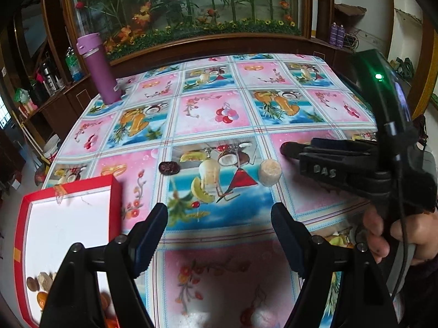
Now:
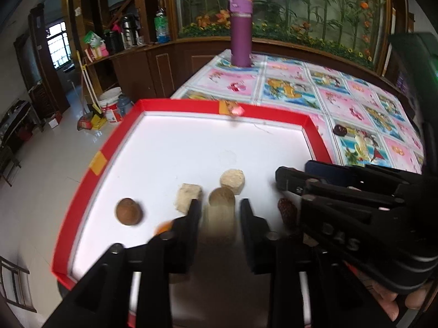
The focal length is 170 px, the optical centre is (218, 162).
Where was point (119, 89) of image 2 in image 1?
[56, 136]
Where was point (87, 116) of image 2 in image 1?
[40, 169]
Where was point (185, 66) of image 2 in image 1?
hidden
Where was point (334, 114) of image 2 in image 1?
[180, 136]
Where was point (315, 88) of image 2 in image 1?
[175, 100]
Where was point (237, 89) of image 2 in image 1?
[89, 146]
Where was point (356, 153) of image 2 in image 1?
[189, 196]
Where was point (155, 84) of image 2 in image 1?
hidden
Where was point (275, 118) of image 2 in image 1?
[90, 186]
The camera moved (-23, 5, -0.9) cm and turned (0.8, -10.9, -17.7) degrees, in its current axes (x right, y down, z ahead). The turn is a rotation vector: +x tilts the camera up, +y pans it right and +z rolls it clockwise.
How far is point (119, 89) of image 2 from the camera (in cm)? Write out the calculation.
In image 1: (56, 136)
Lens distortion: too large to triangulate
Estimated depth ≈ 140.9 cm
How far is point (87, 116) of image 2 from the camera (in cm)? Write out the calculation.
In image 1: (40, 169)
Lens distortion: too large to triangulate
Estimated depth ≈ 158.3 cm
